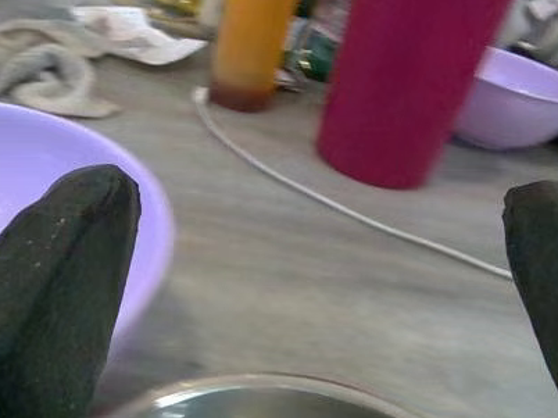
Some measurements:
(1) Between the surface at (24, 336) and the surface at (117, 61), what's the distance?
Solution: Approx. 409mm
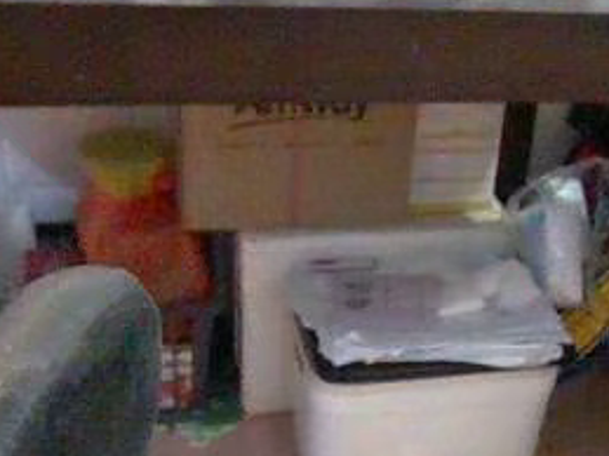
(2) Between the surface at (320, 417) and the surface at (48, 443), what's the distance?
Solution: Approx. 1037mm
